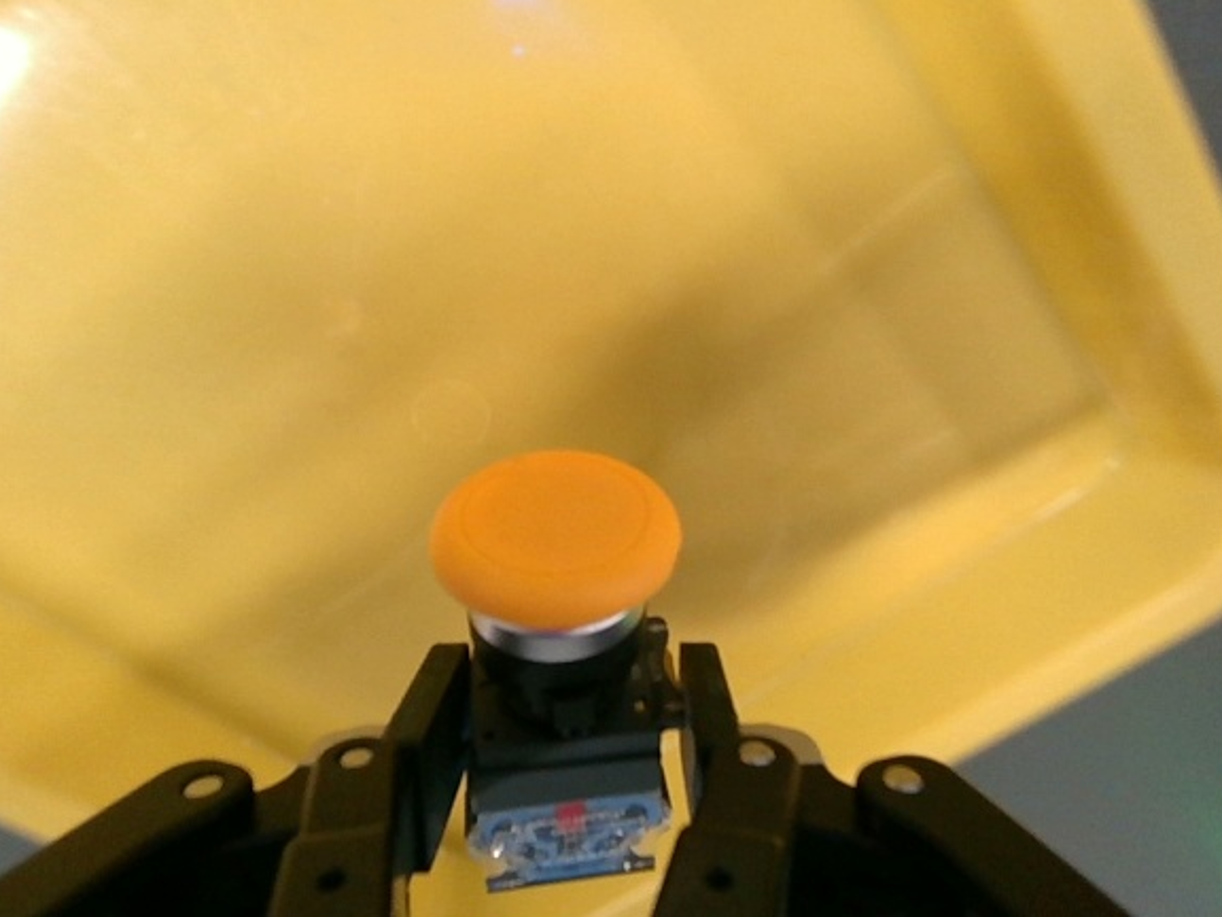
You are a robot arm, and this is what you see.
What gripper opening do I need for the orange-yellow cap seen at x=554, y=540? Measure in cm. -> 3.9 centimeters
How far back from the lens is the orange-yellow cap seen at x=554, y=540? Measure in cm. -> 12.9 centimeters
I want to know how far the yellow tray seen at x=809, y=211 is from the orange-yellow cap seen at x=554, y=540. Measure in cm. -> 7.9 centimeters
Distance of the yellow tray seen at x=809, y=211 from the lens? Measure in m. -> 0.156 meters
